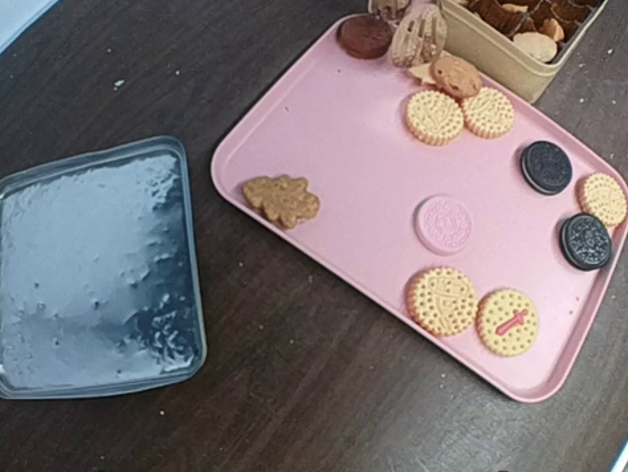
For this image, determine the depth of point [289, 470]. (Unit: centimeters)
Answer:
26.6 centimeters.
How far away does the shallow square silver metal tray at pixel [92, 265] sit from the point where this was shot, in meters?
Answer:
0.304 meters.
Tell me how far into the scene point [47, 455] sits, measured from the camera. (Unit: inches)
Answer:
10.3 inches.
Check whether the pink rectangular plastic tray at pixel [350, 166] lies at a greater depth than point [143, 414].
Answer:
Yes.
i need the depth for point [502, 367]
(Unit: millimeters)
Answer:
287 millimeters.
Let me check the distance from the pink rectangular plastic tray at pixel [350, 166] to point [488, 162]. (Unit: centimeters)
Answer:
11.2 centimeters.
